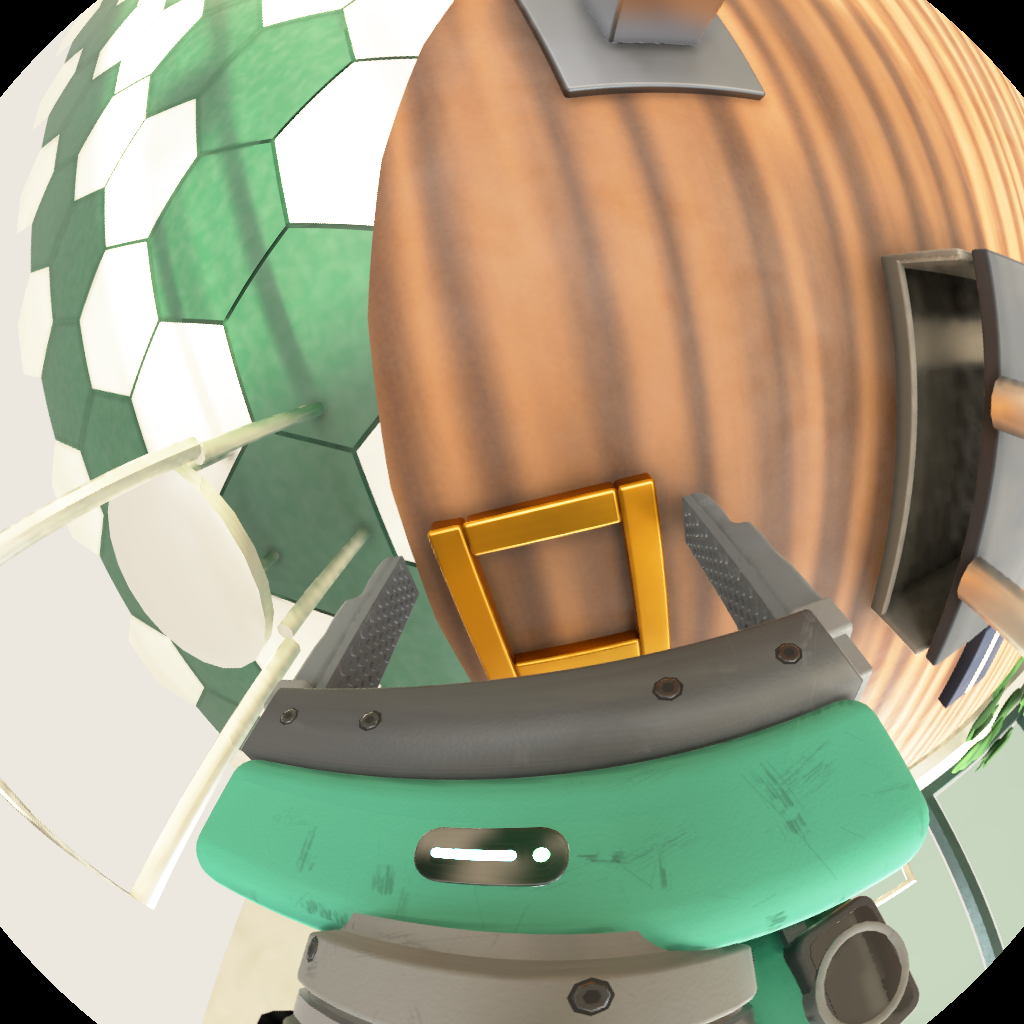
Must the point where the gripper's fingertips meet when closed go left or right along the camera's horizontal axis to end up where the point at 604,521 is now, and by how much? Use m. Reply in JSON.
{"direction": "right", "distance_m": 0.023}

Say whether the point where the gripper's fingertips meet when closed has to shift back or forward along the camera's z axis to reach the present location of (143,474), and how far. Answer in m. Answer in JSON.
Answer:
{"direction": "forward", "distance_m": 0.190}

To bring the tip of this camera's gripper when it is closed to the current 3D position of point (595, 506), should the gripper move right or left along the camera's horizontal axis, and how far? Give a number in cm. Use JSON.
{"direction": "right", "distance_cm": 1.9}

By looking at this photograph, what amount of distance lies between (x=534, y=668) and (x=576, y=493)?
0.286 feet

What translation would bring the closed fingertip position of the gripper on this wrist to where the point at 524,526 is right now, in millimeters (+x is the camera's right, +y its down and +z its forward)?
(-7, -9, -3)

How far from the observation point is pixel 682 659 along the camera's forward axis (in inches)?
2.23

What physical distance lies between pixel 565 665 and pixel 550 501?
8.2 centimetres

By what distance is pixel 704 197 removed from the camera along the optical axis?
4.05 inches

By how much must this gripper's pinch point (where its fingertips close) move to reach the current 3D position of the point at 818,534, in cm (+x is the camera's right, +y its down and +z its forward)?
(13.7, -0.4, 0.1)

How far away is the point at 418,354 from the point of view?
0.134 meters

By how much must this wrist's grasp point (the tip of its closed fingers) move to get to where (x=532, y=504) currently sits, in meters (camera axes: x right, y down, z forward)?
(-0.004, -0.017, -0.003)

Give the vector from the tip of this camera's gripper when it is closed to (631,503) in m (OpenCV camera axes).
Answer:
(0.033, -0.018, -0.008)

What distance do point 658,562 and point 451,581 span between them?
0.278ft

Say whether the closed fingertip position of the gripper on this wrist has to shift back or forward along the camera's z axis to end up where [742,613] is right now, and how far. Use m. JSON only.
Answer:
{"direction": "back", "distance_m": 0.060}

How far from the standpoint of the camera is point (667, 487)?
14.8 centimetres

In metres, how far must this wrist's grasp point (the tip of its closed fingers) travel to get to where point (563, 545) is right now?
0.013

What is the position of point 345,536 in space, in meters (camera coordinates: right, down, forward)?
(-0.448, 0.066, 1.005)

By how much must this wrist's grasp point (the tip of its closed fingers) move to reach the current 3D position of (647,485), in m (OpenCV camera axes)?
(0.038, -0.024, -0.011)

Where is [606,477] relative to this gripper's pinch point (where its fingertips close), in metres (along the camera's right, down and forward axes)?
(0.024, -0.028, -0.003)

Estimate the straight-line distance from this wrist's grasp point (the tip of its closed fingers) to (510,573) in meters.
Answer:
0.022
